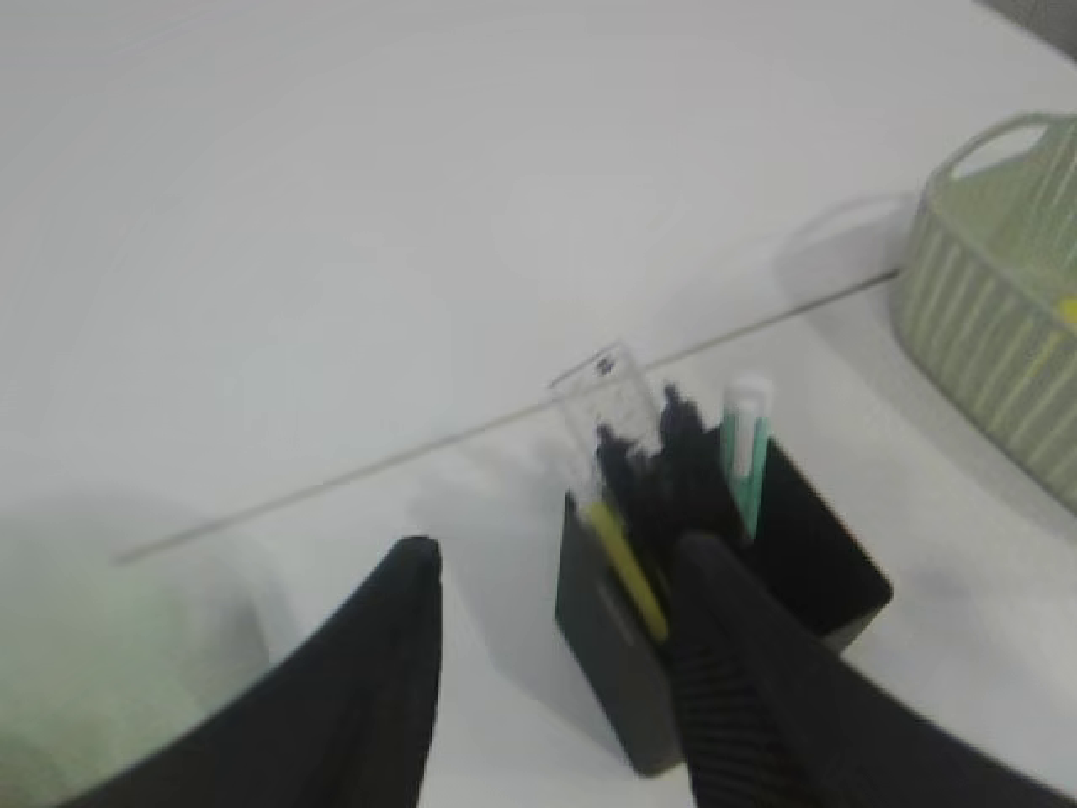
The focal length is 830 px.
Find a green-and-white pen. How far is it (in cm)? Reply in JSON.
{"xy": [742, 441], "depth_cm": 26.6}
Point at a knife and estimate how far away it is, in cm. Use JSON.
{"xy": [620, 564], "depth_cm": 25.2}
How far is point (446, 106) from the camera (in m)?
0.56
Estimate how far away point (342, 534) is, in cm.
36.0
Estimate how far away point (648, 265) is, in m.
0.47
